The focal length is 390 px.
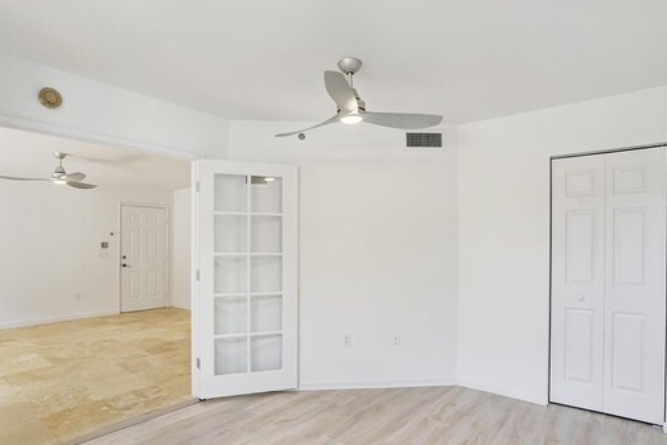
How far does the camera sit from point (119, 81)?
2796mm

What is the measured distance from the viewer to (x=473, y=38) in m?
2.29

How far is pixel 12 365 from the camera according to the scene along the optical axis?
4.10 metres

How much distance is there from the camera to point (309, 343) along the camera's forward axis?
3.58 m

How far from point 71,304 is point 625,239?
7700 millimetres

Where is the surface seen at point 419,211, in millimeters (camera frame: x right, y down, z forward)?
(808, -91, 3753)

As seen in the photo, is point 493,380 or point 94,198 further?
point 94,198

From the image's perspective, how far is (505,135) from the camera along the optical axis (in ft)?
11.8

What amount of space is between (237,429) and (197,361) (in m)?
0.78

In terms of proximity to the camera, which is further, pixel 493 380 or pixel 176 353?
pixel 176 353

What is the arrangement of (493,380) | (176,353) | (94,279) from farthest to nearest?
(94,279) > (176,353) > (493,380)

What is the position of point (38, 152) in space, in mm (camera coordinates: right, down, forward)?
(-3512, -825, 4641)

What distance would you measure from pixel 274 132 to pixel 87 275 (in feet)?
17.1

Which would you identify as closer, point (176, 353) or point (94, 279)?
point (176, 353)

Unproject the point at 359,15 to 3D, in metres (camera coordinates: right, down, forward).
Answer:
(0.13, -1.03, 2.03)

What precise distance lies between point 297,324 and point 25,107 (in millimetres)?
2546

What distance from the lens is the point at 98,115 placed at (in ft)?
9.09

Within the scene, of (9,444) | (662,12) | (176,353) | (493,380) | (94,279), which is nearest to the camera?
(662,12)

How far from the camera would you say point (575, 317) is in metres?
3.22

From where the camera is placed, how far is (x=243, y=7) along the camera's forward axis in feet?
6.48

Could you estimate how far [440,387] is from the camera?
3.63 metres

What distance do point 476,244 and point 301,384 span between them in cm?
208

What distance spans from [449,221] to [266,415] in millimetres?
2369
